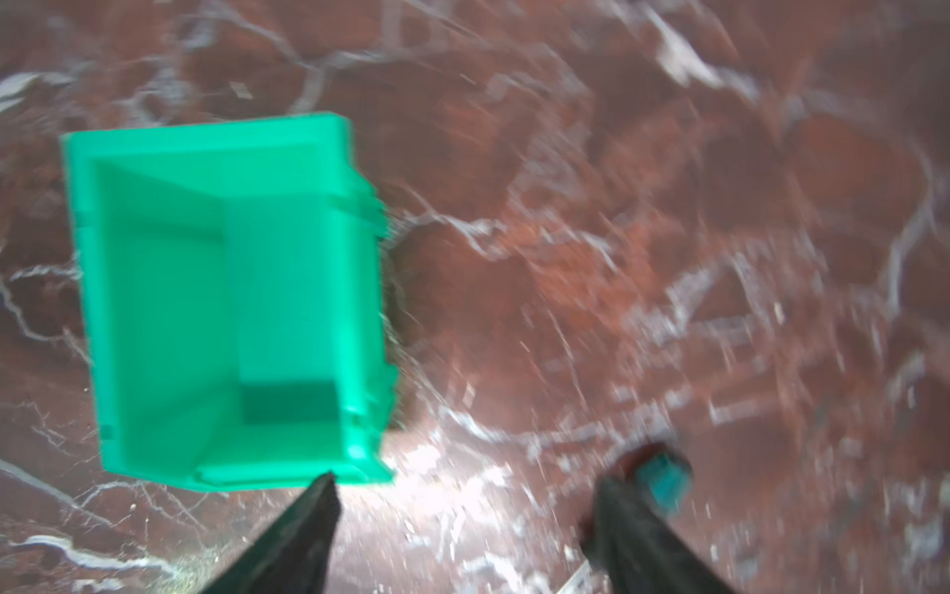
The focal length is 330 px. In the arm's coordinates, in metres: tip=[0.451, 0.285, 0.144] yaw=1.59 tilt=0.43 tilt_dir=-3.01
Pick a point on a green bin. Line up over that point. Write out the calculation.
Green bin: pixel (229, 221)
Where the gripper would land: (471, 369)
Offset right in the picture: about -0.160 m
Offset up in the picture: about 0.094 m
Picture right, in the arm's axes = (cos(yaw), sin(yaw)) = (cos(1.59), sin(1.59)) = (-0.019, 1.000)
Picture up, in the arm's axes = (-sin(yaw), cos(yaw)) = (-1.000, -0.019)
Move = offset right * picture right + offset up * picture up = -0.160 * (-0.019, 1.000) + 0.094 * (-1.000, -0.019) = (-0.091, -0.162) m
Goal = tip + move = (0.451, 0.285) + (-0.091, -0.162) = (0.360, 0.123) m
Distance to move = sqrt((-0.091)^2 + (-0.162)^2) = 0.186 m
Already lined up (within 0.02 m)? 0.186 >= 0.02, so no
